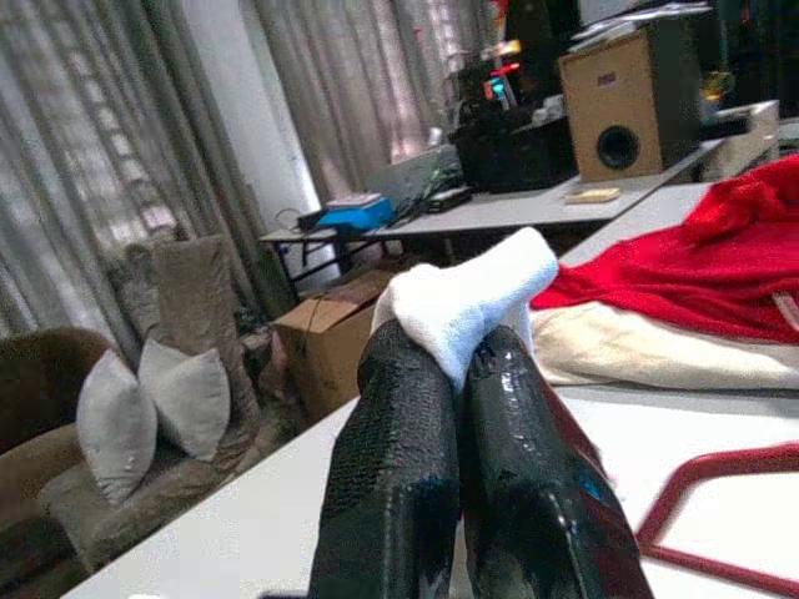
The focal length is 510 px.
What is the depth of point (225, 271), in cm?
116.0
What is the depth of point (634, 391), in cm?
45.9
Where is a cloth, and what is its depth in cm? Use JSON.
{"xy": [447, 308], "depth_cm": 7.6}
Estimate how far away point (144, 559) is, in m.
0.432
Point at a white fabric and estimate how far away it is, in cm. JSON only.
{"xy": [187, 387], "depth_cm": 109.0}
